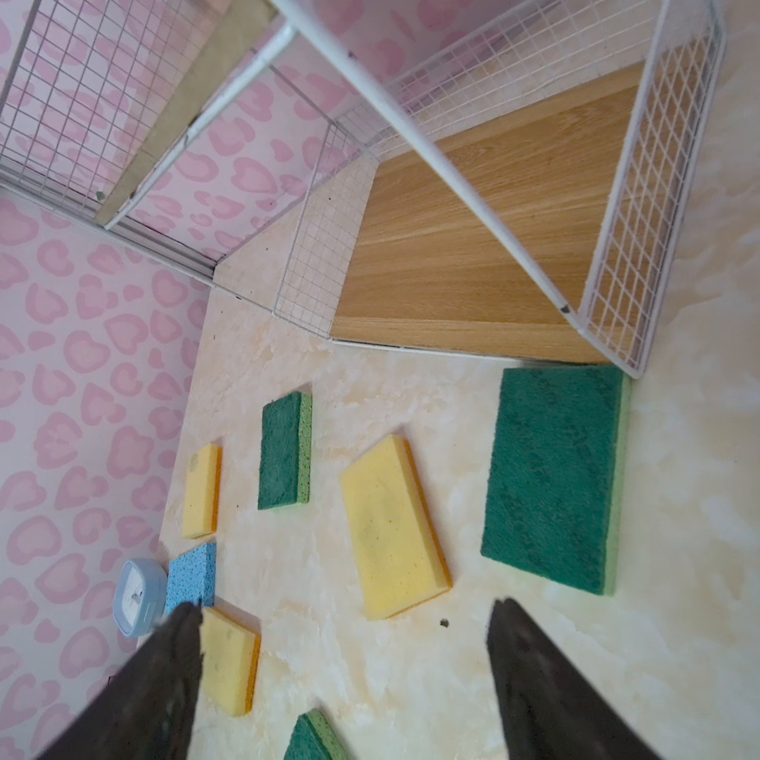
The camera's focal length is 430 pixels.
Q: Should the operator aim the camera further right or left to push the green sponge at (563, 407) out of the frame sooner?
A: Left.
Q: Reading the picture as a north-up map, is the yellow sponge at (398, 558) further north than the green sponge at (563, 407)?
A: No.
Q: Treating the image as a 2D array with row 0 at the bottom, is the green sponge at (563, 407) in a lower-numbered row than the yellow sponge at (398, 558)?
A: No.
